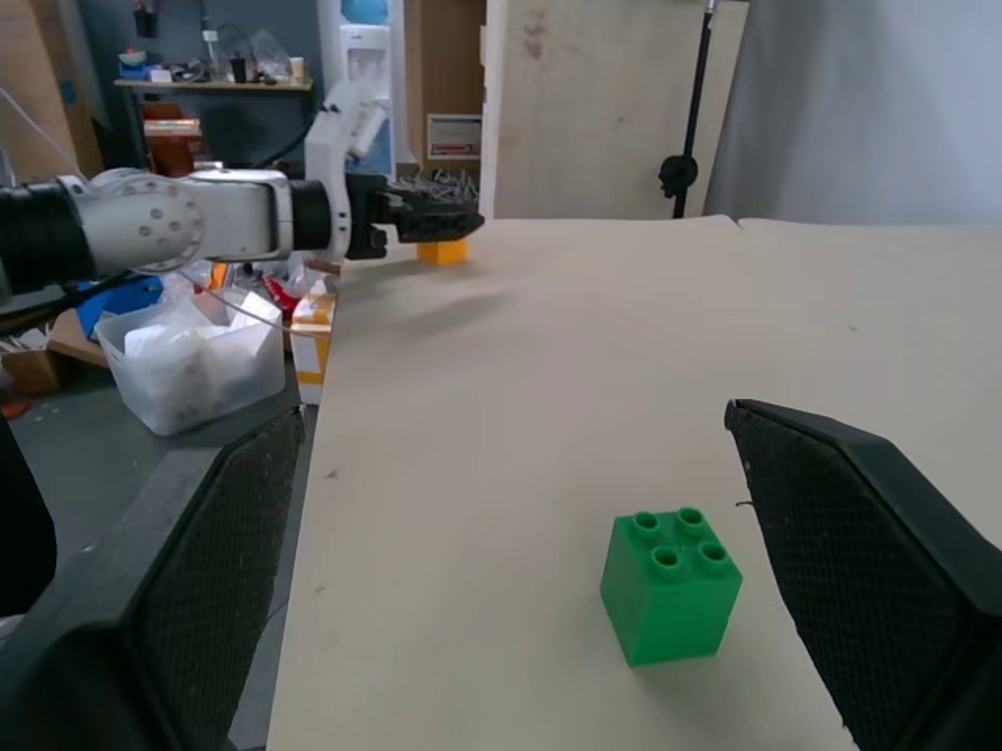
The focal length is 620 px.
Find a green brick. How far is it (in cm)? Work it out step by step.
Pixel: (670, 579)
Edges: (661, 512), (681, 659)
Apparent span = sqrt((681 - 661)**2 + (659 - 512)**2) = 148 px
Actual span ~ 4.8 cm
Depth = focal length * actual span / apparent span = 620 * 4.8 / 148 = 20.1 cm
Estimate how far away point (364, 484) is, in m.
0.277
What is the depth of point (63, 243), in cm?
33.5
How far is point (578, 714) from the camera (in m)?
0.188
